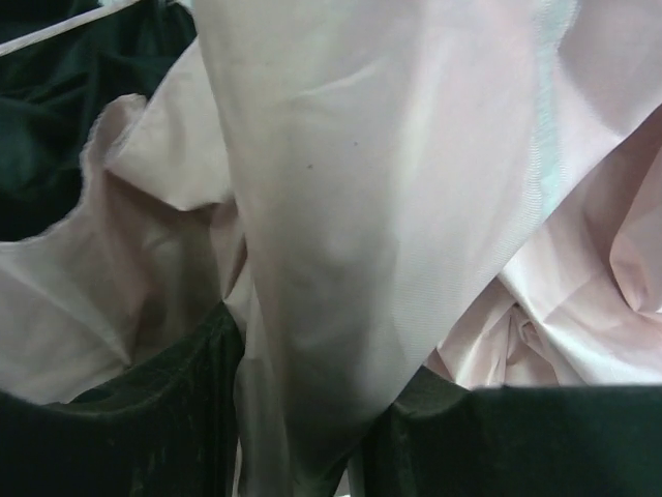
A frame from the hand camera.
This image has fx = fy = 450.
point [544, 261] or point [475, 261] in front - point [475, 261]
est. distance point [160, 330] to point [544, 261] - 13 cm
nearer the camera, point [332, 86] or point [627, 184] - point [332, 86]
